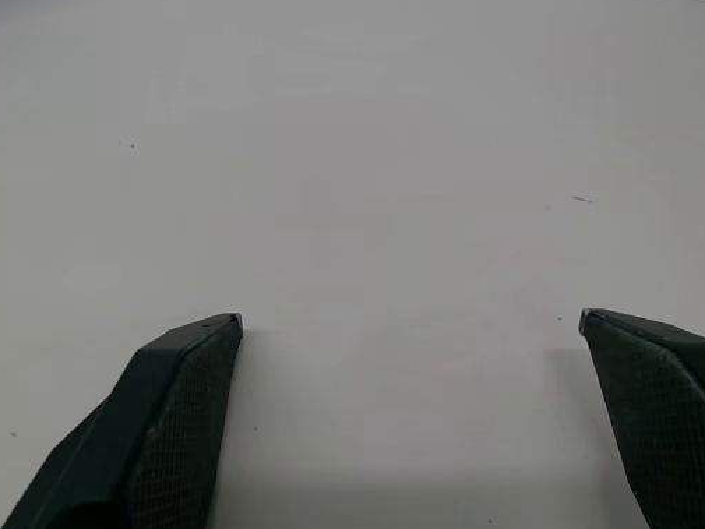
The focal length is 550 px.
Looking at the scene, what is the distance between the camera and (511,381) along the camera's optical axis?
110 millimetres

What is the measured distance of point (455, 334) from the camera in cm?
11.7

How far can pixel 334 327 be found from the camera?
0.377 feet

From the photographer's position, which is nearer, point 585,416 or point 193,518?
point 193,518

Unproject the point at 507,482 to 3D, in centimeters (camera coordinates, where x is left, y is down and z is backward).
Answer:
(-2.8, 3.9, -9.7)

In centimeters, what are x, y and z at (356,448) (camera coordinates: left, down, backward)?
(-0.1, 3.3, -9.8)

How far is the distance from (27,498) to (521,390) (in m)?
0.086

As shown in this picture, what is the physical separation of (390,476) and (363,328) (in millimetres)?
31

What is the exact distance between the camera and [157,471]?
63mm

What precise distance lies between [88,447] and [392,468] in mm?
54

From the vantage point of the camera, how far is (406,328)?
11.7 centimetres

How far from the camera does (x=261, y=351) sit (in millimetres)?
109

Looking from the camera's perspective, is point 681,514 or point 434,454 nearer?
point 681,514

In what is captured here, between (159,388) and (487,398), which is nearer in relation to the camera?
(159,388)

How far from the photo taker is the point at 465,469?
9.8 centimetres

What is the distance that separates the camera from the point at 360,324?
11.6 cm

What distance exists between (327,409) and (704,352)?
6.2 cm

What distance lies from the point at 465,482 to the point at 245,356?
4.5 cm

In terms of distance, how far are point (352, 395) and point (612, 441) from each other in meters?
0.050

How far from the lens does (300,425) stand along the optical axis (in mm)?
100

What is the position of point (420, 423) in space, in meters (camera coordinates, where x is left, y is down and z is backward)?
(-0.013, 0.030, -0.103)
